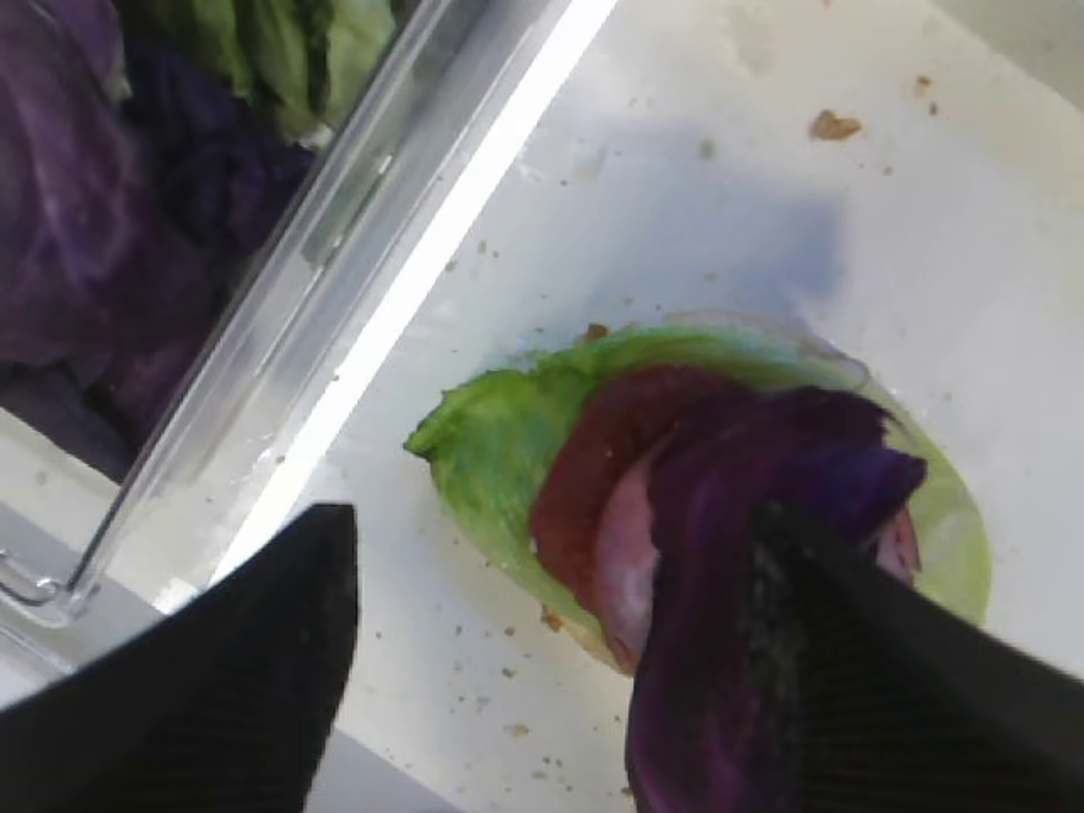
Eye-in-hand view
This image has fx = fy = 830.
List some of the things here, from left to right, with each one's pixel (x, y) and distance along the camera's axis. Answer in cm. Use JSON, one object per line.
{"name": "purple cabbage leaf", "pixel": [92, 261], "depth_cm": 17.5}
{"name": "green lettuce leaf", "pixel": [304, 65], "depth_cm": 18.0}
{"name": "green lettuce leaf", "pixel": [493, 439], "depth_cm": 18.9}
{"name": "red meat slice", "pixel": [634, 410], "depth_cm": 17.5}
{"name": "purple cabbage leaf", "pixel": [708, 718], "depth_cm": 14.3}
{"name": "brown crumb", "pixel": [827, 126], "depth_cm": 18.5}
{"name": "clear plastic container", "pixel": [898, 185], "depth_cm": 18.6}

